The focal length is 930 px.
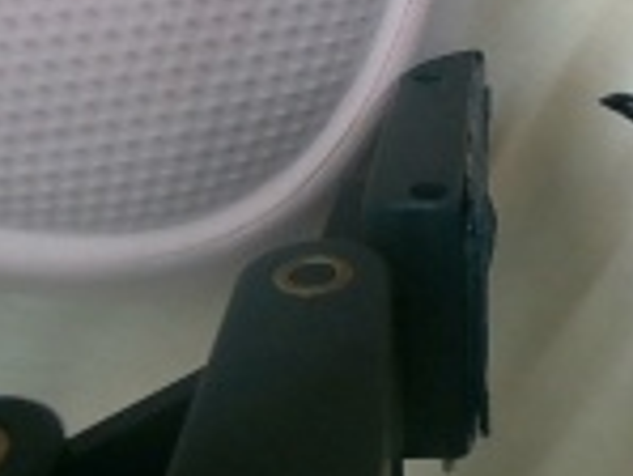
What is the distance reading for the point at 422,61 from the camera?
0.096 meters

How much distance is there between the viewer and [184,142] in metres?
0.098

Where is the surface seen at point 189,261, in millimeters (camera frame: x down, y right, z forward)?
(2, -13, 101)

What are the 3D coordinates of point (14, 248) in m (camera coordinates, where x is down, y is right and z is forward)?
(0.001, -0.030, 0.102)

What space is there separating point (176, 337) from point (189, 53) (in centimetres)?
3.0

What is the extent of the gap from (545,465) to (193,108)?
0.068 m

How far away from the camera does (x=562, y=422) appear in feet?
0.409

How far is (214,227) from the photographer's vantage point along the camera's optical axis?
0.332ft

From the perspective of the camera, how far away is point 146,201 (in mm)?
100

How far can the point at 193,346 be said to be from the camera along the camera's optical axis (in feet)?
0.340

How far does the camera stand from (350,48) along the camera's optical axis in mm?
95

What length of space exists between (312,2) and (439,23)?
1.3cm

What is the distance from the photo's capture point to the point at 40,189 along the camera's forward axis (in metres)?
0.100

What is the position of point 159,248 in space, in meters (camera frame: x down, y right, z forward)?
(0.001, -0.015, 0.101)

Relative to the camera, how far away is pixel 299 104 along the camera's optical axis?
0.097 meters
